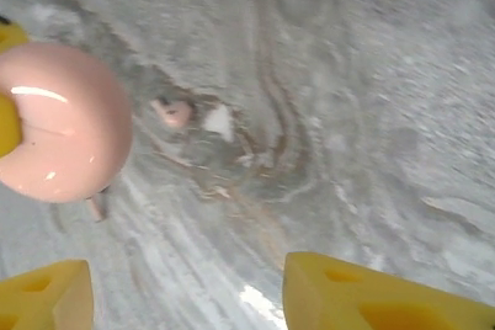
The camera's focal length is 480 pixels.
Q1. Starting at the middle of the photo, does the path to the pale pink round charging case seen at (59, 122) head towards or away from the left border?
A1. towards

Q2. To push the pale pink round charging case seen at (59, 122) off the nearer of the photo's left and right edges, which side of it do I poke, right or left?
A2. right

